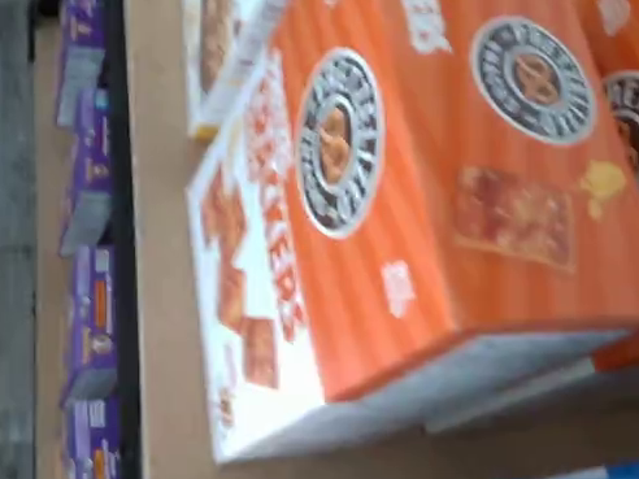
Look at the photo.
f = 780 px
Which is closer to where the photo was taken from, the spot at pixel (309, 135) or the spot at pixel (68, 3)?
A. the spot at pixel (68, 3) B. the spot at pixel (309, 135)
Answer: B
Need to know the nearer one: the spot at pixel (169, 26) or the spot at pixel (591, 266).
A. the spot at pixel (169, 26) B. the spot at pixel (591, 266)
Answer: B
what is distance of the spot at pixel (18, 127) to the camera
A. 462.6 cm B. 118.1 cm C. 59.7 cm D. 233.8 cm
Answer: B
Give the 3D distance separating the spot at pixel (18, 127) and the spot at pixel (591, 266).
A. 51.9 cm B. 11.0 cm C. 112.5 cm D. 23.9 cm
Answer: C
What's the camera's distance to the spot at pixel (495, 73)?
A. 21.5 cm B. 40.1 cm
Answer: A
